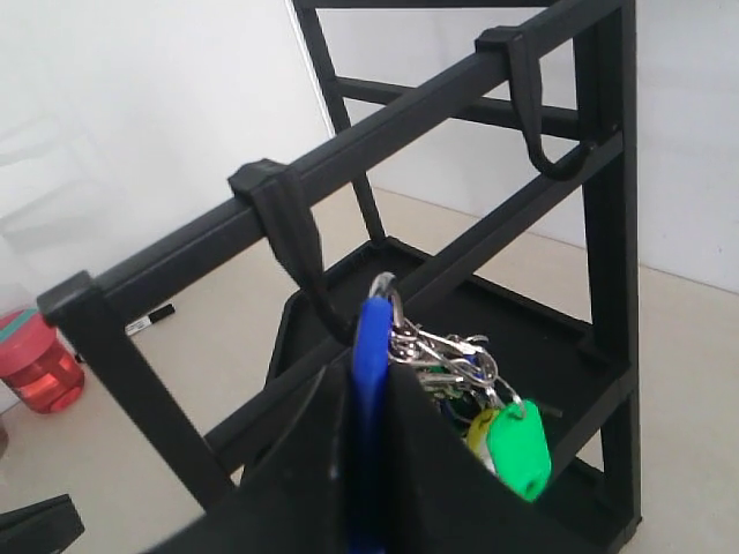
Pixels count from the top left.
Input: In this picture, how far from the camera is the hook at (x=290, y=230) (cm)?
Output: Around 16.0 centimeters.
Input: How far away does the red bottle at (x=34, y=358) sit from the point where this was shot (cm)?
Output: Somewhere near 65.1 centimeters.
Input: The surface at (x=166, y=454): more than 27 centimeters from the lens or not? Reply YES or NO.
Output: NO
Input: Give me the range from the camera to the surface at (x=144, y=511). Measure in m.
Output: 0.553 meters from the camera.
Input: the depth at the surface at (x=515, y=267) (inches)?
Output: 27.2 inches, roughly.
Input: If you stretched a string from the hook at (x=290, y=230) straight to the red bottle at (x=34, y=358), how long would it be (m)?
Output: Looks like 0.620 meters.
